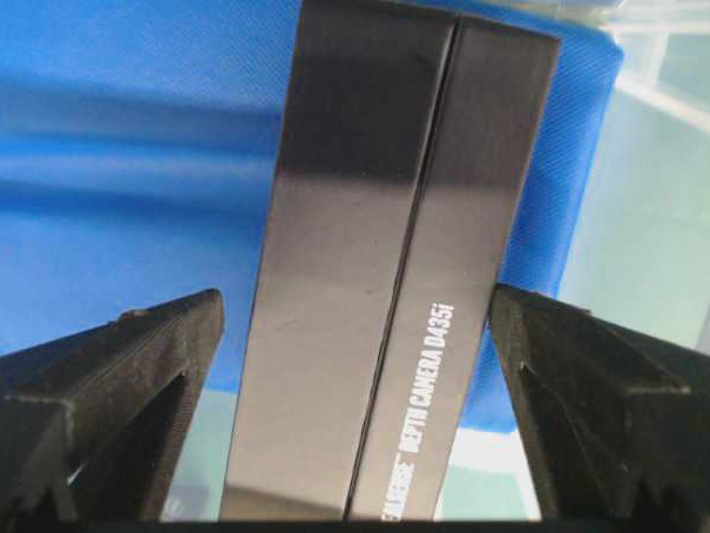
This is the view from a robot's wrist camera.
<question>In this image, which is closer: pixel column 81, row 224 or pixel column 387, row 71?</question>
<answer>pixel column 387, row 71</answer>
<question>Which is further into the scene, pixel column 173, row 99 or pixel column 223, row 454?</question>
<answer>pixel column 223, row 454</answer>
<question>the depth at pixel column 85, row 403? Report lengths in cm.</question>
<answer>10.1 centimetres</answer>
